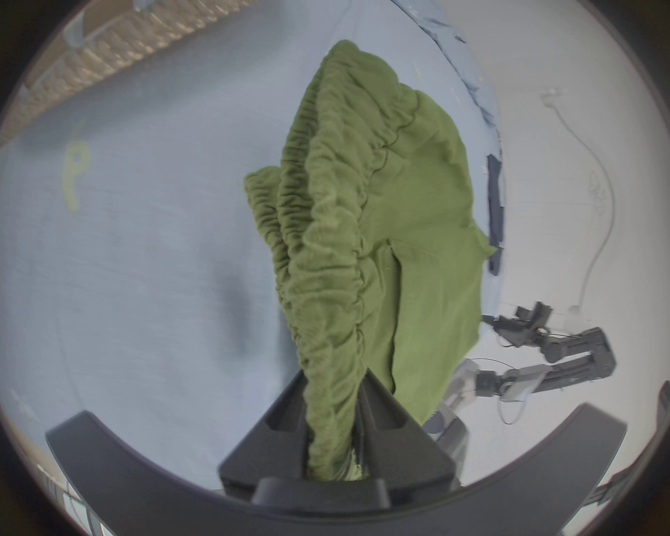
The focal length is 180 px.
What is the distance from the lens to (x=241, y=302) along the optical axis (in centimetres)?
9.5

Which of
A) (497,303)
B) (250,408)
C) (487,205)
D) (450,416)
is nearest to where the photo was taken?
(250,408)

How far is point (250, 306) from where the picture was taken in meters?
0.098

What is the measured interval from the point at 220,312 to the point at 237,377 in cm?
4.5

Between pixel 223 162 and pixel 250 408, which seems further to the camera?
pixel 250 408

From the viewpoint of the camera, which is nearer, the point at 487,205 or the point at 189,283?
the point at 189,283

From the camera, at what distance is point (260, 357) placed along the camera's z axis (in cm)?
10.4

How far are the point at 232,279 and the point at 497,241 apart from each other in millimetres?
727

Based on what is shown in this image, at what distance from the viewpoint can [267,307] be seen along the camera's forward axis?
0.104 metres

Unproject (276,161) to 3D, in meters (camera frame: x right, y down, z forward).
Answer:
(-0.035, -0.064, 0.096)

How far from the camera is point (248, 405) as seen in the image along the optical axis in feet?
0.330

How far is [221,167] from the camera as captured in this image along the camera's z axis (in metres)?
0.080

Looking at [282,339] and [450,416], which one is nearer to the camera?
[282,339]

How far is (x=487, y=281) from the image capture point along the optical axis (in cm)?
47.7

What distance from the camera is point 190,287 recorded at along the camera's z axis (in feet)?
0.258

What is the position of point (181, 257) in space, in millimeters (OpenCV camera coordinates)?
(-78, -6, 75)

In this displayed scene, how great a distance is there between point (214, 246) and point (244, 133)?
6.7 centimetres

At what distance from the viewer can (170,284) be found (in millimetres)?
72

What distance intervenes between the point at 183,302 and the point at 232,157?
8.2cm

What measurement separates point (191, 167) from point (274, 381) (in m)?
0.141

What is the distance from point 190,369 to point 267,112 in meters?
0.162

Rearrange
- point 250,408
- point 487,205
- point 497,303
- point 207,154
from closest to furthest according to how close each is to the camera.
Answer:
point 207,154 < point 250,408 < point 487,205 < point 497,303

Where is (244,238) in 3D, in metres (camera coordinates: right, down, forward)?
(-0.050, -0.017, 0.093)
